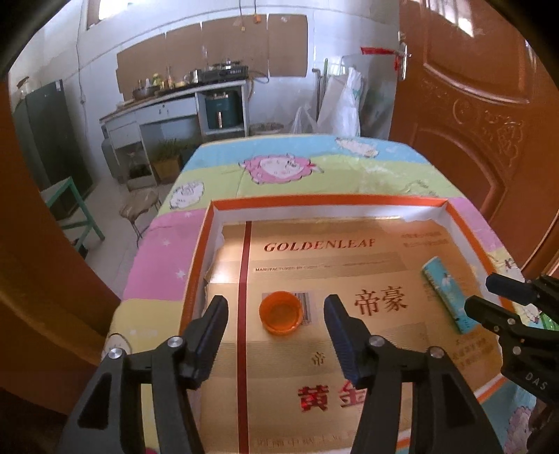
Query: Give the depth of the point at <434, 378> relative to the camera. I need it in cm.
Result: 5
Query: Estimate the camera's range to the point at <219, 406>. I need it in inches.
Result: 4
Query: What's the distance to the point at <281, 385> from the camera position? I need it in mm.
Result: 122
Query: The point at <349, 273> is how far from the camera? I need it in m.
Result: 0.18
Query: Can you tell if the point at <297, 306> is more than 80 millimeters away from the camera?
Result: Yes.
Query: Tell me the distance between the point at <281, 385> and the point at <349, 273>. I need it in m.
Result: 0.11
